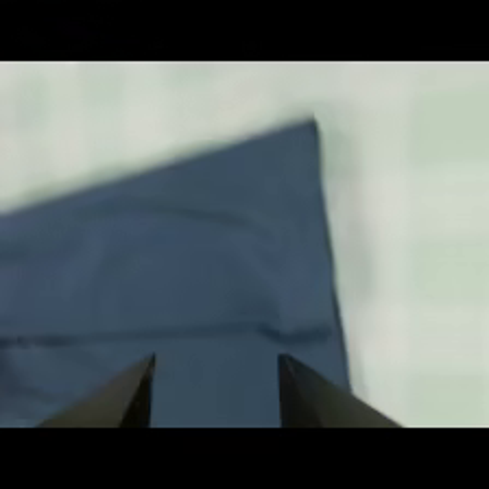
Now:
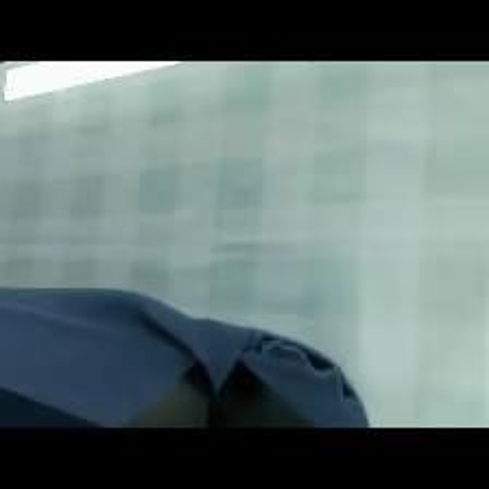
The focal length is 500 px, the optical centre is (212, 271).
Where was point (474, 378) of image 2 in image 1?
out of view
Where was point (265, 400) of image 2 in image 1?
on the gripper
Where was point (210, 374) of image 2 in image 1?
on the gripper
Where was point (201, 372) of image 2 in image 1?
on the gripper
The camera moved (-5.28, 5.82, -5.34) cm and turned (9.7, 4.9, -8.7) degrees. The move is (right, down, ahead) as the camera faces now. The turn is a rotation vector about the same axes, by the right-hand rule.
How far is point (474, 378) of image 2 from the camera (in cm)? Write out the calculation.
In image 1: out of view, so can't triangulate
Estimated depth ≈ 31.5 cm
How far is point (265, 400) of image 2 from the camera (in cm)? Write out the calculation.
In image 1: it moves with the camera, so can't triangulate
Estimated depth ≈ 14.9 cm
